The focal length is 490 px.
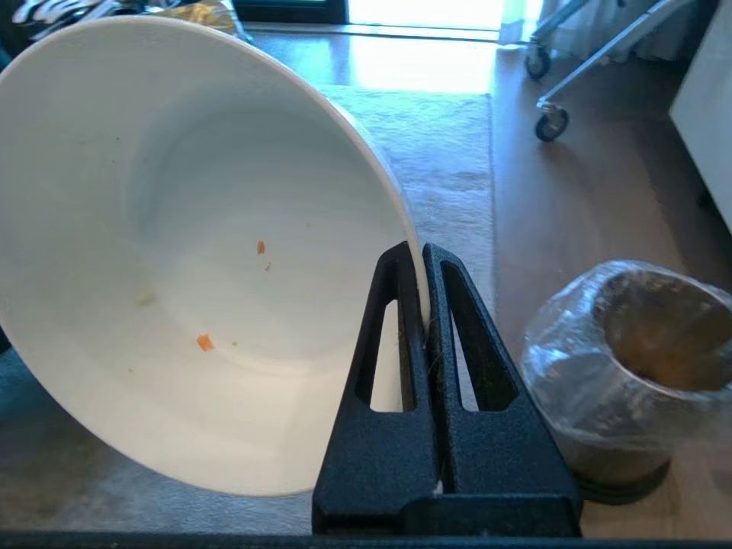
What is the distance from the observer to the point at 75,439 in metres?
0.84

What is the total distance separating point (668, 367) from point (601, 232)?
1.743ft

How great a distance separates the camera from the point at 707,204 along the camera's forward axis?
127.2 centimetres

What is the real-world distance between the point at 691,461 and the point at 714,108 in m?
0.90

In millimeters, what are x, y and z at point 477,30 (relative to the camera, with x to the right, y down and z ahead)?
(443, -969, 1939)

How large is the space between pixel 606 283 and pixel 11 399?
1024 millimetres

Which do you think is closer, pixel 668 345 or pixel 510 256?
pixel 668 345

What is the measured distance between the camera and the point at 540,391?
2.068ft

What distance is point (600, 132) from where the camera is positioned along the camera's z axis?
4.899ft

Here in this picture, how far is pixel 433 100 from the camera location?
63.67 inches

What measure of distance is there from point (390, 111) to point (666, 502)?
49.96 inches

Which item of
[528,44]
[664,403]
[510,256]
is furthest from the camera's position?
[528,44]

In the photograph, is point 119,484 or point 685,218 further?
point 685,218

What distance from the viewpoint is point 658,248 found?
1171 mm

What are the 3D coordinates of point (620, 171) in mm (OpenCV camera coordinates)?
(715, -288, 1359)

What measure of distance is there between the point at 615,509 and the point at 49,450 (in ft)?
3.04

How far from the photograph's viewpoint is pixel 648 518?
739mm

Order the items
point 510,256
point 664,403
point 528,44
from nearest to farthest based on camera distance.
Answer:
point 664,403 < point 510,256 < point 528,44

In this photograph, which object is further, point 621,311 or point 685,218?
point 685,218

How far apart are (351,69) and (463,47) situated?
0.44m

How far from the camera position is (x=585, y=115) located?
1.56 meters

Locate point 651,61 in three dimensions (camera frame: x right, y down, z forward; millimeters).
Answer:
(1055, -788, 1777)

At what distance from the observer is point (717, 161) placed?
118.6cm
